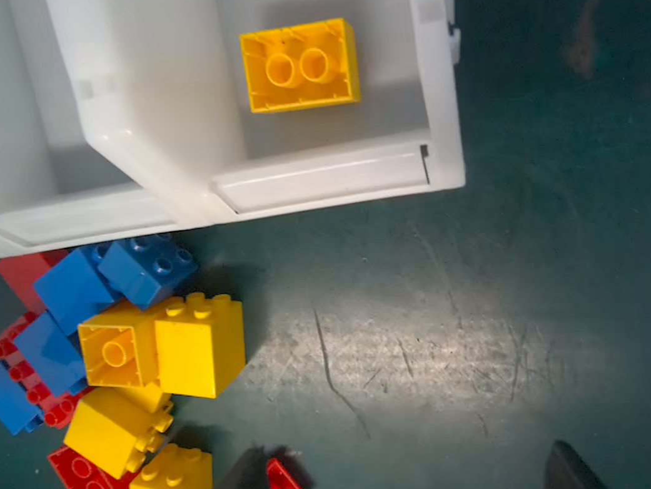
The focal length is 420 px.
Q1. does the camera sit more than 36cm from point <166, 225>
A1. no

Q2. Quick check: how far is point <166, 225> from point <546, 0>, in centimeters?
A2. 20

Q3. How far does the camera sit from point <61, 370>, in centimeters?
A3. 26

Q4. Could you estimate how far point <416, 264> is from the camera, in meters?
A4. 0.22

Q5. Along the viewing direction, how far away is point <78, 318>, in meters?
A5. 0.25

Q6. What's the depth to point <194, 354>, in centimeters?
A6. 23

